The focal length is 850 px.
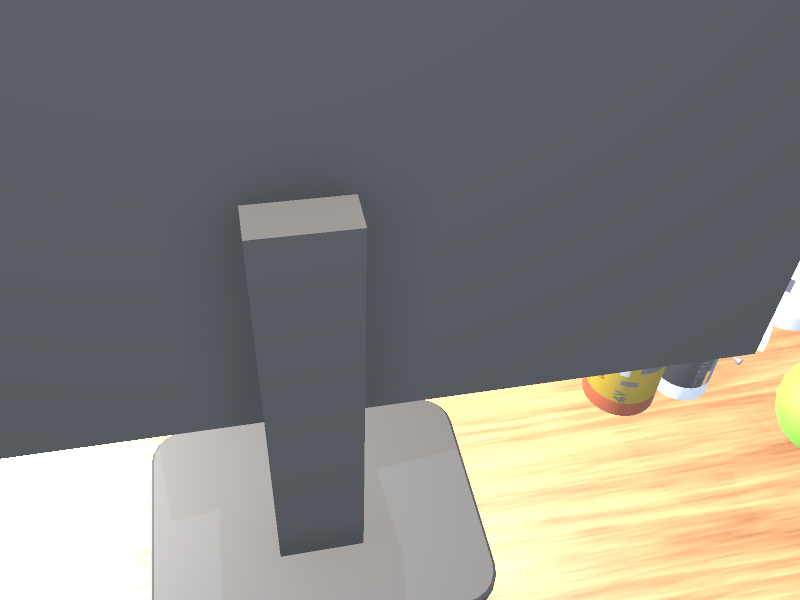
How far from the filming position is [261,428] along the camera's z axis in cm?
63.2

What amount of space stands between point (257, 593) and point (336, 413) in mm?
154

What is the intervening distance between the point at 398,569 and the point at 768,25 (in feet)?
1.253

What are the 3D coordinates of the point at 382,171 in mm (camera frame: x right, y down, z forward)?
(-8, -59, 393)

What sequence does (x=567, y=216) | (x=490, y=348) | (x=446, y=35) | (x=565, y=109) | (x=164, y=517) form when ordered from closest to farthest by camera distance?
(x=446, y=35), (x=565, y=109), (x=567, y=216), (x=490, y=348), (x=164, y=517)

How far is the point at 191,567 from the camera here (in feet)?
1.807

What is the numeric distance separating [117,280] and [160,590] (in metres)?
0.235

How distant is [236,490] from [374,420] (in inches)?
4.48

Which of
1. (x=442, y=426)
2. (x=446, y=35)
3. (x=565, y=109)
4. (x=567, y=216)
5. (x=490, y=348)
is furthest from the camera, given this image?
(x=442, y=426)

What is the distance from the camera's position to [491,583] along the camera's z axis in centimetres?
55.1

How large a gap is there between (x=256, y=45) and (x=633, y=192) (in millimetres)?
205

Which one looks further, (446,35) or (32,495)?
(32,495)

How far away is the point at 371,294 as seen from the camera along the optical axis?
1.464 ft

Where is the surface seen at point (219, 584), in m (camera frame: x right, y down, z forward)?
(-0.115, 0.181, 0.543)

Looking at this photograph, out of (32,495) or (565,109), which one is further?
(32,495)

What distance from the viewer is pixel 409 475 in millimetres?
607

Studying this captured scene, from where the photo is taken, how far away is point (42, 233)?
378 mm

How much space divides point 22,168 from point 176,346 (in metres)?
0.126

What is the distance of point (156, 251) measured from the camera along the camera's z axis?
1.306 feet

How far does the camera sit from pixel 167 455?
0.612m

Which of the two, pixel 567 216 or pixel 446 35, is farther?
pixel 567 216

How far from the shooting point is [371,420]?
2.103ft

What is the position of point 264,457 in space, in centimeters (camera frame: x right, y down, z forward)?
(-9.7, 11.3, 61.4)
